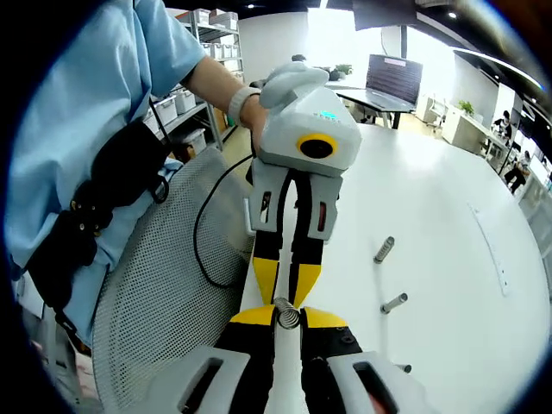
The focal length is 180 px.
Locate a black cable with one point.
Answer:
(195,235)

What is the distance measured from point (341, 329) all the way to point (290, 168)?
131 mm

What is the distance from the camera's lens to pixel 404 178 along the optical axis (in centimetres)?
39.8

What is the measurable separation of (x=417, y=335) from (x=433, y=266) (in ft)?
0.42

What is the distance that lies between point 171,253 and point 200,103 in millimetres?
2248

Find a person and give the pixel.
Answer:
[95, 95]

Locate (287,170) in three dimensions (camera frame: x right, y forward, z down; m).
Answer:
(0.003, 0.158, -0.044)

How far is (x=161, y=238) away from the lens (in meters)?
0.20

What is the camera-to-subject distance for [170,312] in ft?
0.60

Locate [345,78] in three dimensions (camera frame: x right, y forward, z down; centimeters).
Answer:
(100.8, 223.1, -233.0)

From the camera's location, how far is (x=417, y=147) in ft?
1.70

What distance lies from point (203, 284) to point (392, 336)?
0.28 meters

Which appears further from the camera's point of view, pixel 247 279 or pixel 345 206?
pixel 345 206

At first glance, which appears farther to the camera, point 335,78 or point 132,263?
point 335,78

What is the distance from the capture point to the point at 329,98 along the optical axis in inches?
4.09

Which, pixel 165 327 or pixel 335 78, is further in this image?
pixel 335 78

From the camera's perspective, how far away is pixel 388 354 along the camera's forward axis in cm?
16.8

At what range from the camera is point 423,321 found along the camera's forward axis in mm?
186

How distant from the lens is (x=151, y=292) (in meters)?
0.17
